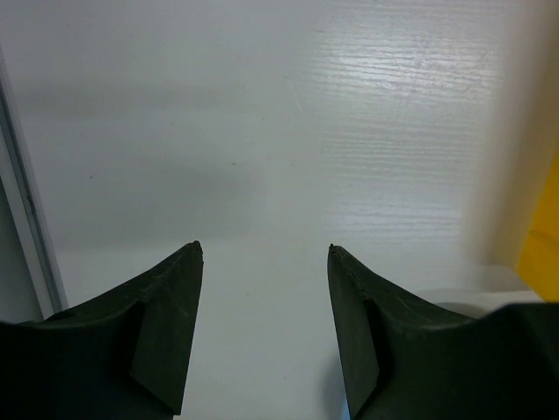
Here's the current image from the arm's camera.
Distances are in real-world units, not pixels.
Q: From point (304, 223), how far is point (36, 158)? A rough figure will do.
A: Best guess: 179 mm.
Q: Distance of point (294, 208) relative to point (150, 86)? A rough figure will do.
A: The distance is about 120 mm.
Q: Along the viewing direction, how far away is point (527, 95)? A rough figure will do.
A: Roughly 224 mm from the viewpoint.
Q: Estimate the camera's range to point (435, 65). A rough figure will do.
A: The depth is 212 mm.
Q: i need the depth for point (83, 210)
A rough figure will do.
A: 233 mm.
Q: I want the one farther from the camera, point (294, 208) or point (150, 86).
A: point (294, 208)
